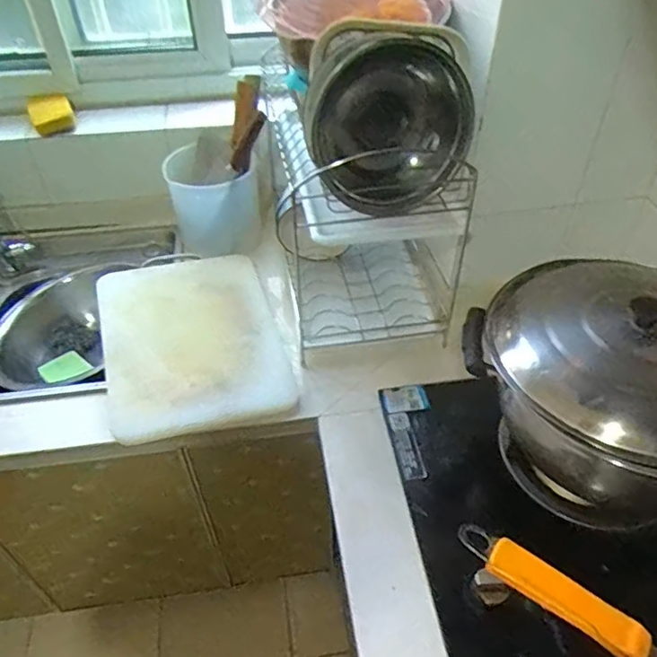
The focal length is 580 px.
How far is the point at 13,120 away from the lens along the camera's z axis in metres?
1.119

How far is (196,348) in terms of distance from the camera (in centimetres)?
92.1

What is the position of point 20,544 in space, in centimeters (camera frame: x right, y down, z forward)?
(-57.5, 40.2, 108.7)

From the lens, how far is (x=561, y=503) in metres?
0.739

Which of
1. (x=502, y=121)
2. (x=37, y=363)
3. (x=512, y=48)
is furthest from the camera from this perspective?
(x=37, y=363)

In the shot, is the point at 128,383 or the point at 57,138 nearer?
the point at 128,383

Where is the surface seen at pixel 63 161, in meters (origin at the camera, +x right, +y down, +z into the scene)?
(-0.531, -0.335, 1.169)

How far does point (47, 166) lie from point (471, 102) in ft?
2.860

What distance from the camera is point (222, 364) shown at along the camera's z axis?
35.54 inches

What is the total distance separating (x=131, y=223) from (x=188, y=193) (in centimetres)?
27.9

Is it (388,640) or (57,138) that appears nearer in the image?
(388,640)

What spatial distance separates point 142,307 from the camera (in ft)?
3.172

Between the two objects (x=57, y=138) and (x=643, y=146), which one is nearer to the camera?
(x=643, y=146)

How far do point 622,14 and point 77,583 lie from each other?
138.2 centimetres

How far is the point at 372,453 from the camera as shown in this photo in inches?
31.40

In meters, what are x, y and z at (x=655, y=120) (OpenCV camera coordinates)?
(0.453, -0.288, 0.808)

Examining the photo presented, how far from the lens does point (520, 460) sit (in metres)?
0.770

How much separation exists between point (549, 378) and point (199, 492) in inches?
25.81

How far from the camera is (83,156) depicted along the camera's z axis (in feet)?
3.833

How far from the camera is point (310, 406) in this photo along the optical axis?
85.6 centimetres

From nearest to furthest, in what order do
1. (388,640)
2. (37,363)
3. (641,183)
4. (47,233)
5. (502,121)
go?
(388,640) → (502,121) → (641,183) → (37,363) → (47,233)

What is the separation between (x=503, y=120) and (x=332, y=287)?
14.53 inches

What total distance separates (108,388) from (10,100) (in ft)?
2.162
